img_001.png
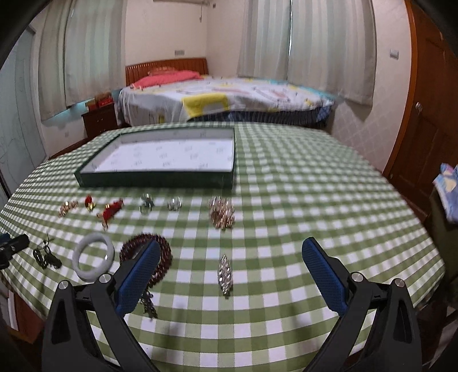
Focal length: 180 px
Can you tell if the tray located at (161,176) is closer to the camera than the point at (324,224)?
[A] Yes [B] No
B
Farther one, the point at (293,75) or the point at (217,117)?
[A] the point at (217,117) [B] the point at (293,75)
B
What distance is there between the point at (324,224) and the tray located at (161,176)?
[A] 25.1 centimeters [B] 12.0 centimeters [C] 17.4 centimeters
A
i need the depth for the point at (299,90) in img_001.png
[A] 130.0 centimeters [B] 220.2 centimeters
A
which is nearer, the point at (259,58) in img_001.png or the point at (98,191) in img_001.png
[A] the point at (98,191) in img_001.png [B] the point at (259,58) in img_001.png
A
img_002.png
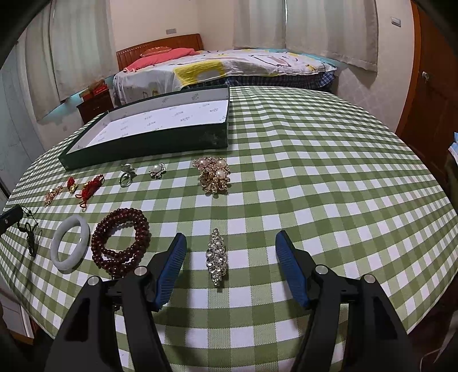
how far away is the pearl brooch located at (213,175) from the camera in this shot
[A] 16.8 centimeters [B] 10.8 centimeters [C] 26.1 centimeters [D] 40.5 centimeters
A
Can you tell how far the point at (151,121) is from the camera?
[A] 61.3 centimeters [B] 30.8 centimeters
B
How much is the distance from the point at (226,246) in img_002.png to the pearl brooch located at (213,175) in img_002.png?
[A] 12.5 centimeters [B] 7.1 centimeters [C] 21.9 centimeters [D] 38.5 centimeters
B
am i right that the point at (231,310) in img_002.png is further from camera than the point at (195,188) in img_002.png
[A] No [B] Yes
A
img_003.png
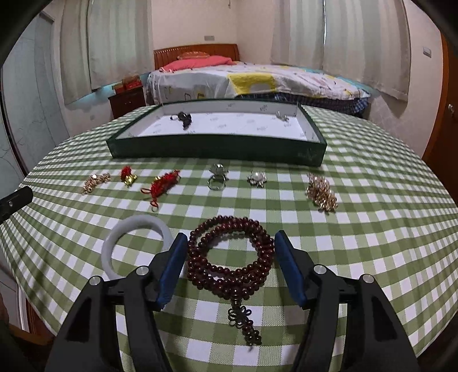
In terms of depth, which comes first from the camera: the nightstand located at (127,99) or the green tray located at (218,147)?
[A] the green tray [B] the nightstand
A
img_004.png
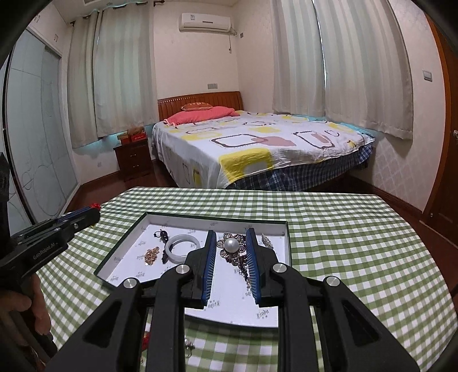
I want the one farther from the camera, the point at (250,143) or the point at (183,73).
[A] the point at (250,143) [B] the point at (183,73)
B
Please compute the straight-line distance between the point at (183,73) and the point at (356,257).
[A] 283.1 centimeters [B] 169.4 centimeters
A
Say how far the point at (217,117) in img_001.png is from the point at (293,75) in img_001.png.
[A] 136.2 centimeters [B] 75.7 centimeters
A
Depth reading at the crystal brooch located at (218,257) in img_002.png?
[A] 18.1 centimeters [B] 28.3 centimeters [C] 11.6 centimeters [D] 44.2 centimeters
C
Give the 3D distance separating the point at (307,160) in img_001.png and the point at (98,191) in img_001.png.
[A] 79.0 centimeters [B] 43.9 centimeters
B
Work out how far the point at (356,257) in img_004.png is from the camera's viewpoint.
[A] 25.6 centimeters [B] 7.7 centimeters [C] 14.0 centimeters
A
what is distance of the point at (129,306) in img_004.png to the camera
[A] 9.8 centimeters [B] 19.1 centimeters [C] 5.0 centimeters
C
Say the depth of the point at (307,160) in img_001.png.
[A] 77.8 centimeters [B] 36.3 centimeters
B
